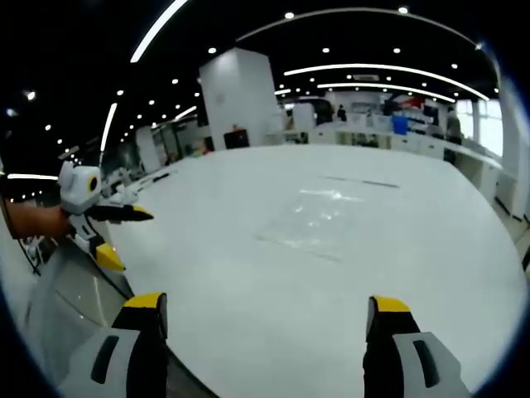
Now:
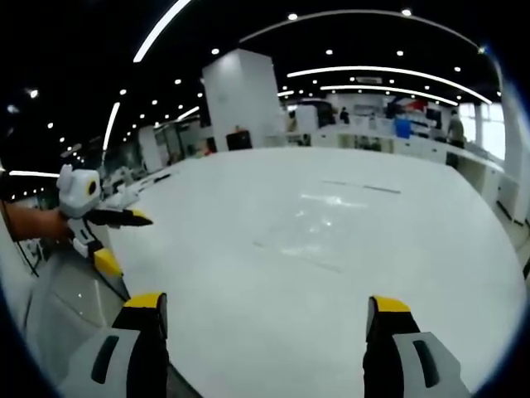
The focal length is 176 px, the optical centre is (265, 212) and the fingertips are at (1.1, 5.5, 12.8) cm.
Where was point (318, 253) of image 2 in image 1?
[318, 246]
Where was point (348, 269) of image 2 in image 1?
[347, 261]
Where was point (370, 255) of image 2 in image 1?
[369, 248]
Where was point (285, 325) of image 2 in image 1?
[287, 318]
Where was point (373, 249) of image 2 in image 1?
[372, 241]
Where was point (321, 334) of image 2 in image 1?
[323, 327]
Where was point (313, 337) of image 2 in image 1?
[315, 330]
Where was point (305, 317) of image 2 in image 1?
[306, 309]
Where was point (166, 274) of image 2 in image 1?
[167, 269]
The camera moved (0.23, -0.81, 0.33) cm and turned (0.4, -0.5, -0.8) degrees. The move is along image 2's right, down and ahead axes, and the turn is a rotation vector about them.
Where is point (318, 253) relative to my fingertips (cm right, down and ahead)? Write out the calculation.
In image 1: (318, 246)
Lens distortion: small
Corrected for the turn = (318, 246) rotated by (-0.4, 0.5, 0.8) degrees = (319, 248)
Disparity in y = 248 - 253 = -5 px, too small to triangulate
Estimated depth ~ 27.2 cm
Right of the camera ~ 8.6 cm
Down from the camera ~ 6.7 cm
From the fingertips = (right, down, depth) - fingertips = (8.6, 6.7, 27.2) - (1.1, 5.5, 12.8) = (7.5, 1.2, 14.4) cm
Between the fingers? no
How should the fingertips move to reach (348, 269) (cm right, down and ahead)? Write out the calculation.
In image 1: (347, 261)
Lens distortion: too large to triangulate
Estimated depth ~ 23.1 cm
Right of the camera ~ 12.2 cm
Down from the camera ~ 8.5 cm
From the fingertips = (right, down, depth) - fingertips = (12.2, 8.5, 23.1) - (1.1, 5.5, 12.8) = (11.1, 3.0, 10.3) cm
Between the fingers? no
